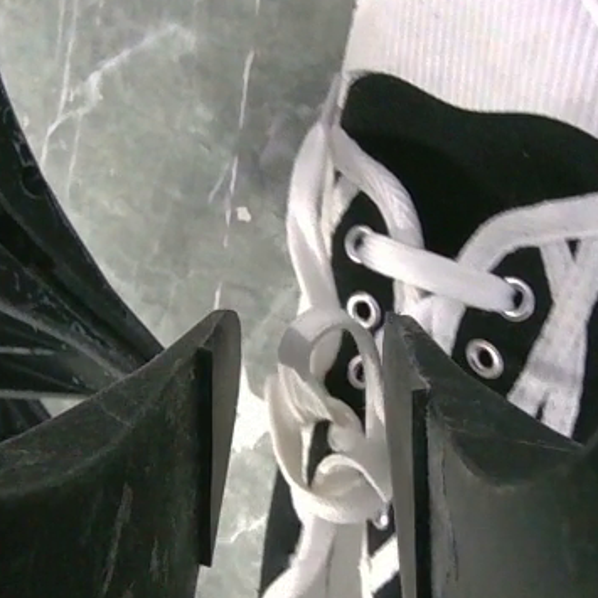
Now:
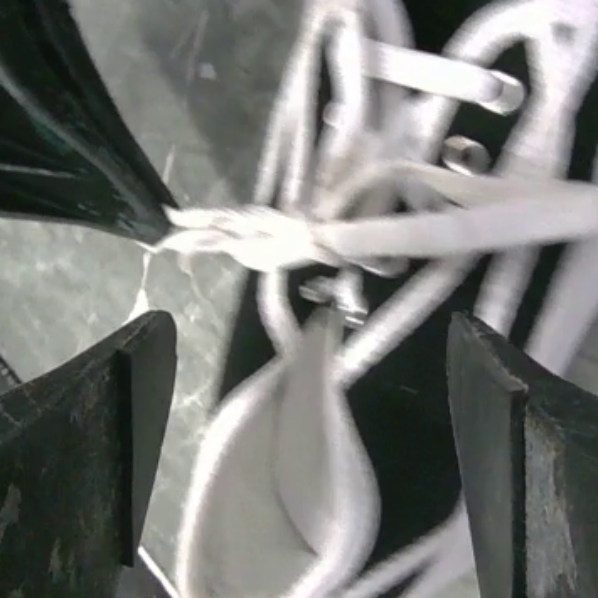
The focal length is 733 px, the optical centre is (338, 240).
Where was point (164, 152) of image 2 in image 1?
[211, 288]
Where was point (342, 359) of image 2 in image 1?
[368, 556]
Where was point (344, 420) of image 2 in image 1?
out of view
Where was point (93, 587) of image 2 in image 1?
on the gripper
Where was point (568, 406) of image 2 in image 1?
on the gripper
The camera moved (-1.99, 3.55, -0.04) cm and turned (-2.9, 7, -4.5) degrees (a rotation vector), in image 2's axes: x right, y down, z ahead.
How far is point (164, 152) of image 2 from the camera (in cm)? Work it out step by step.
In image 1: (211, 288)
Lens distortion: small
Corrected for the turn = (211, 288) rotated by (2.9, -7, 4.5) degrees = (115, 238)
Disparity in y = 238 - 152 = 86 px
Pixels from centre = 238 - 240 = -2 px
Depth = (focal length * move down - pixels from centre * move ahead) / disparity = (733 * 3.55 - (-2) * (-0.04)) / 86 = (2602.15 - 0.08) / 86 = 2602.07 / 86 = 30.3 cm
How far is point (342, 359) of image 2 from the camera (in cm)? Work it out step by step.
In image 1: (368, 556)
Lens distortion: small
Corrected for the turn = (368, 556) rotated by (2.9, -7, 4.5) degrees = (256, 512)
Disparity in y = 512 - 359 = 153 px
Pixels from centre = 512 - 240 = 272 px
Depth = (focal length * move down - pixels from centre * move ahead) / disparity = (733 * 3.55 - 272 * (-0.04)) / 153 = (2602.15 - (-10.88)) / 153 = 2613.03 / 153 = 17.1 cm
